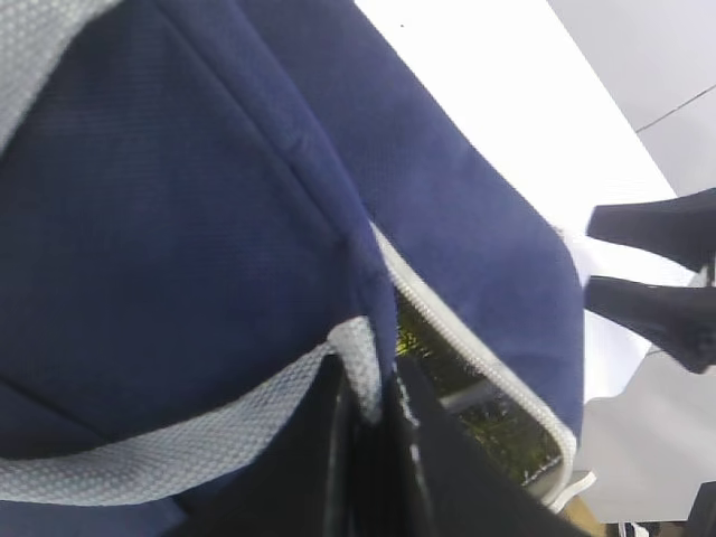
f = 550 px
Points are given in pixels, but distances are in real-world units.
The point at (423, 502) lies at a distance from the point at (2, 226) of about 9.9 centimetres.
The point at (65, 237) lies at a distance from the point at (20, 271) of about 1.2 centimetres.
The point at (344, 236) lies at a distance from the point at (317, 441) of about 4.9 centimetres.
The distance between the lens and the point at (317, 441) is 8.3 centimetres.
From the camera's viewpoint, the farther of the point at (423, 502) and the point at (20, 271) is the point at (20, 271).
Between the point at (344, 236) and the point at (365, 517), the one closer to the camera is the point at (365, 517).
